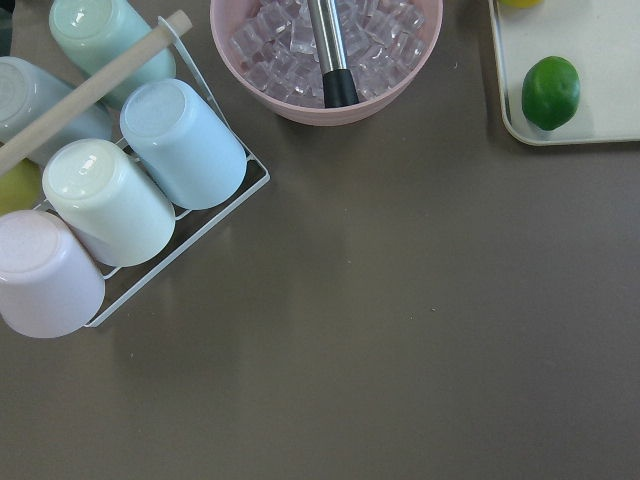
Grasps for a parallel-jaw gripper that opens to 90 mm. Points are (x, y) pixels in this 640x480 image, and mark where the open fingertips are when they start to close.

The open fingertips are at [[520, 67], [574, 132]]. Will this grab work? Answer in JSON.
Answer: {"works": true}

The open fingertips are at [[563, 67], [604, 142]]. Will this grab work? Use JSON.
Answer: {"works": false, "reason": "slips"}

